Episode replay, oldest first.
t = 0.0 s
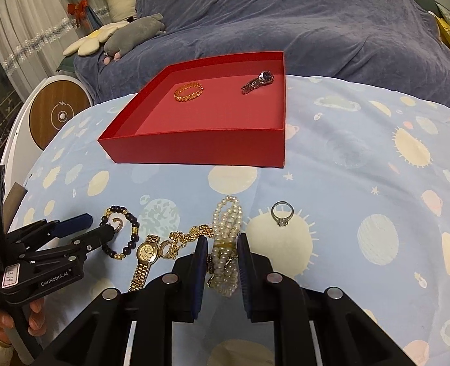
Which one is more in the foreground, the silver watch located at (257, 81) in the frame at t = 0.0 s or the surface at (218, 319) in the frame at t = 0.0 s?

The surface at (218, 319) in the frame at t = 0.0 s is nearer.

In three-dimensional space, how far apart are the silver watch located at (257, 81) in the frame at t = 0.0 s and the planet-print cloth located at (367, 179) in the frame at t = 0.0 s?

Roughly 236 mm.

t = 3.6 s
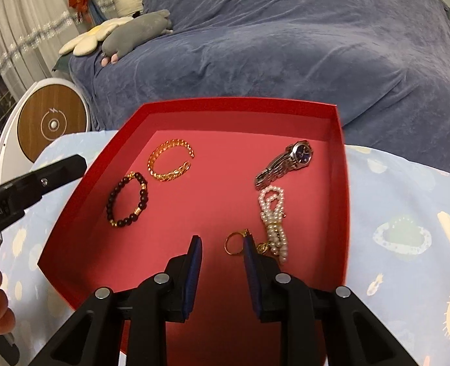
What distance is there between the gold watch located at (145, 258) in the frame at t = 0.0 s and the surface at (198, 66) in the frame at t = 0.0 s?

Around 360 mm, point to point.

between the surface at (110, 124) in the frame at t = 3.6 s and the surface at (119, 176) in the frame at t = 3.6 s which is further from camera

The surface at (110, 124) in the frame at t = 3.6 s is the farther one.

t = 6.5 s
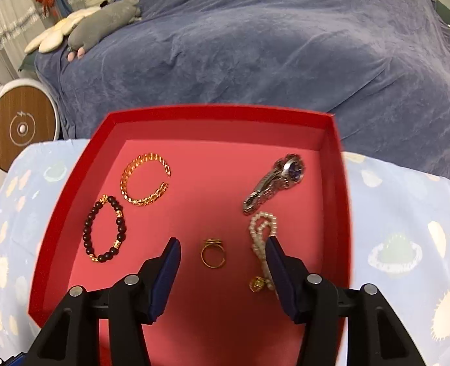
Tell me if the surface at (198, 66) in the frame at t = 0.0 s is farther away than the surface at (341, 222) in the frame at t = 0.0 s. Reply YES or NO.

YES

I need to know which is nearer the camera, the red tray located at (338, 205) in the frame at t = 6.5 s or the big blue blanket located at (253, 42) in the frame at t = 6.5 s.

I'd say the red tray.

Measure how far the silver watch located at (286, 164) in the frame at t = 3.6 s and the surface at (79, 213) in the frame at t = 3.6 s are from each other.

Just about 221 mm.

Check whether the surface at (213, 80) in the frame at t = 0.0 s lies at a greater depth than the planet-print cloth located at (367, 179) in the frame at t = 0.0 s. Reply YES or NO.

YES

